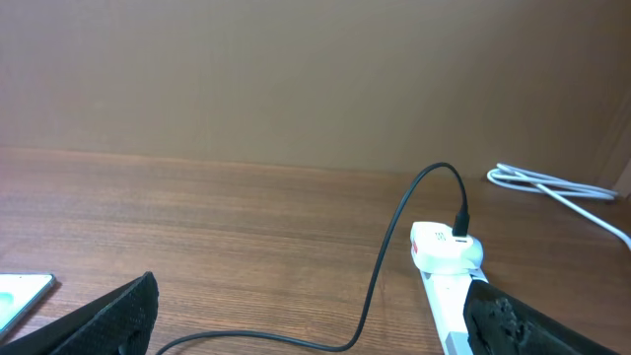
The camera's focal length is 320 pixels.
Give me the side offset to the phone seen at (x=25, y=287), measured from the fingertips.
288 millimeters left
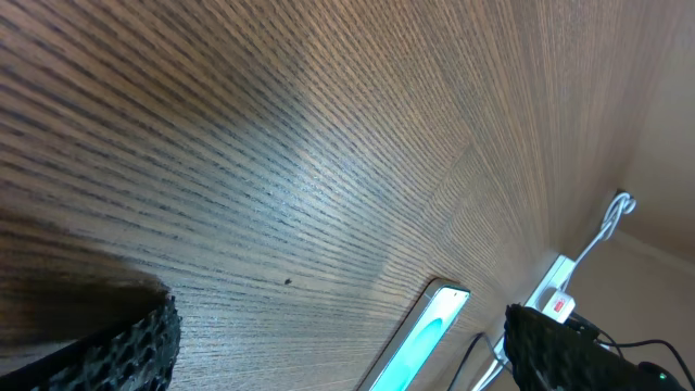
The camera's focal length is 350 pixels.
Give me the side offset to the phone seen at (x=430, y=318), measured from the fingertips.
56 millimeters right
